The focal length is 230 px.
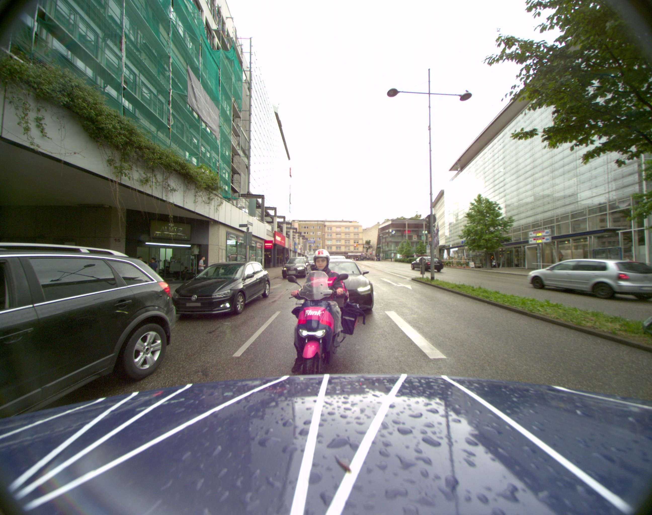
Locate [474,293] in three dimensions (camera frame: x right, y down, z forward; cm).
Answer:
(545, 124, 850)

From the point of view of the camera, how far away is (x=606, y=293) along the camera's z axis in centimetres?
811

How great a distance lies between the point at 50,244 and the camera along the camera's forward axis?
11.1m

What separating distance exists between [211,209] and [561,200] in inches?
1446

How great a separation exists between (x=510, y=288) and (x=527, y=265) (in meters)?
28.8

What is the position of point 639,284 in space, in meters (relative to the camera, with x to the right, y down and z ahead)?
(9.90, 0.76, 7.27)

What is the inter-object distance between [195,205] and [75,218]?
549 centimetres

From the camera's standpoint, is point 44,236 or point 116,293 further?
point 44,236

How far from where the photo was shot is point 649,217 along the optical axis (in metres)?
11.9

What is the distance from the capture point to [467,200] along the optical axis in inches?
1938

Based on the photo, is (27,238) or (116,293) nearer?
(116,293)

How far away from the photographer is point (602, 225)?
25.0 meters

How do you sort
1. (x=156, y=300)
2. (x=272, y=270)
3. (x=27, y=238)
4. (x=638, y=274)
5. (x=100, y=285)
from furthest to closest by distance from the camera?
(x=272, y=270) → (x=27, y=238) → (x=638, y=274) → (x=156, y=300) → (x=100, y=285)

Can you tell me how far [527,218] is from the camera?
31188mm

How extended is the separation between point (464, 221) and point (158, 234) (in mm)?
55850

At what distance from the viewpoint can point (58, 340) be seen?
212cm

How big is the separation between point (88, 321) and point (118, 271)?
829 millimetres

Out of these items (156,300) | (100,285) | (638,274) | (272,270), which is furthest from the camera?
(272,270)

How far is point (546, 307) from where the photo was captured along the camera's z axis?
6274 millimetres

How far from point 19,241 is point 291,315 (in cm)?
1675

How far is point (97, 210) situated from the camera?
11187 mm

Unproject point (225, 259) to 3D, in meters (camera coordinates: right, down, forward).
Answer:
(-7.03, -0.04, 15.85)
